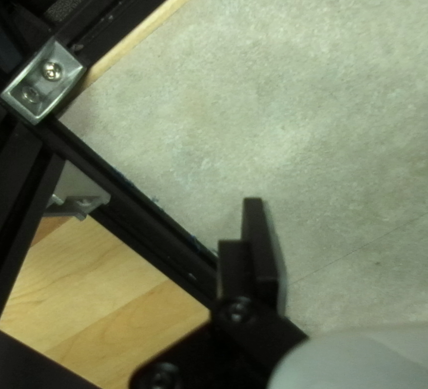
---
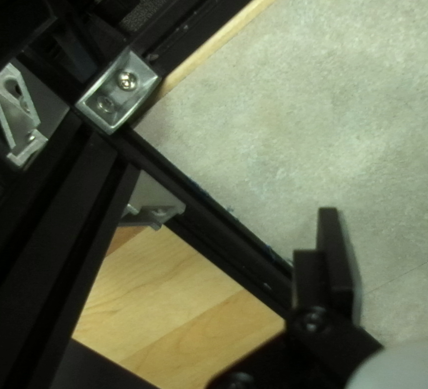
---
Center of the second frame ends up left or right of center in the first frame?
left

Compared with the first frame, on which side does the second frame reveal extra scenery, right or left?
left

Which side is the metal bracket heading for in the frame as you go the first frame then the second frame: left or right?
right

